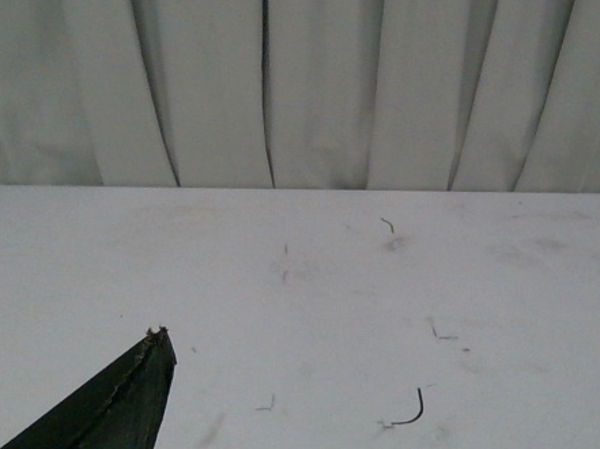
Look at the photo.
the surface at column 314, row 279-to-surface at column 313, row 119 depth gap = 3.8 inches
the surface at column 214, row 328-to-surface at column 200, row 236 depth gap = 5.1 inches
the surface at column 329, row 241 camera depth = 23.6 inches
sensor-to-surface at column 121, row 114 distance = 25.3 inches
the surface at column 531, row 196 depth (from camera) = 27.0 inches
